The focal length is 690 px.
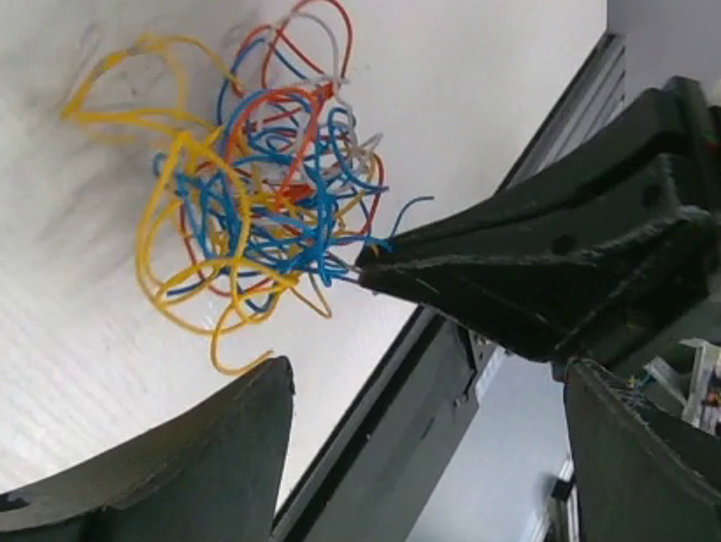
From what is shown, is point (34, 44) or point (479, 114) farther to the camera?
point (479, 114)

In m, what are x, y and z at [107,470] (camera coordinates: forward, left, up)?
(0.088, 0.031, -0.025)

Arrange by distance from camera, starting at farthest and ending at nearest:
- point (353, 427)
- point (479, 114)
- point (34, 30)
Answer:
1. point (479, 114)
2. point (353, 427)
3. point (34, 30)

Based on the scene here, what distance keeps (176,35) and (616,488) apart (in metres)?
0.21

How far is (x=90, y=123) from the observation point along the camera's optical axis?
0.23 m

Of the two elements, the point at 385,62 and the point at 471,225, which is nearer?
the point at 471,225

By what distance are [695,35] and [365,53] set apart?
48.5cm

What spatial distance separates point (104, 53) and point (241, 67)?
0.201ft

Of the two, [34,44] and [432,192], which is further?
[432,192]

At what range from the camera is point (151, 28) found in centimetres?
24.1

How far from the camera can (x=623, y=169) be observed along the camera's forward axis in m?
0.23

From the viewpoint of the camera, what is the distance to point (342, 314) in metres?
0.39

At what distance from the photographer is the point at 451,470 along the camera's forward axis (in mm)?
572

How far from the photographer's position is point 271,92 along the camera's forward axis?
11.32 inches

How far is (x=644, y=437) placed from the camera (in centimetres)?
9.2

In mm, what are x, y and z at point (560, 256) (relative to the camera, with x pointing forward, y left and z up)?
(226, -67, 4)

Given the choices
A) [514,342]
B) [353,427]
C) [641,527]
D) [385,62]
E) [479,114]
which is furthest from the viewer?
[479,114]

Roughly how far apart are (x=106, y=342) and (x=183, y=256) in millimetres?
44

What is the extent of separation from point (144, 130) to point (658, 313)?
18.9 cm

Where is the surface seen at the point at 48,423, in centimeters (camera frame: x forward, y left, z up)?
(24.4, 10.7, -5.3)

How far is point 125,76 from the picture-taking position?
23.7 centimetres

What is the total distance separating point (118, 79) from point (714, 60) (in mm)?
641

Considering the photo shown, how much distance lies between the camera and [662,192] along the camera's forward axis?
20.5cm
